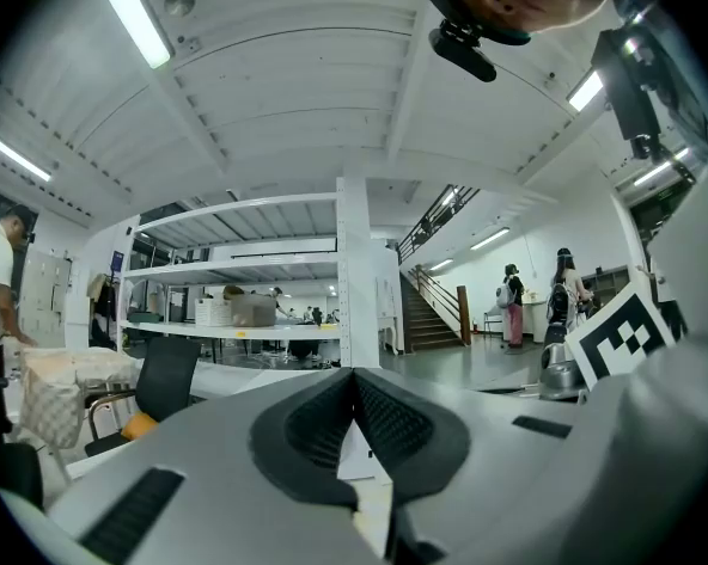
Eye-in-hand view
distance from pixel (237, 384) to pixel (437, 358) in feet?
9.2
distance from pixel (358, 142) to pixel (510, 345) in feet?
12.9
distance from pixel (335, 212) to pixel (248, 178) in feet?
4.4
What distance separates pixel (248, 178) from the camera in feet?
5.6
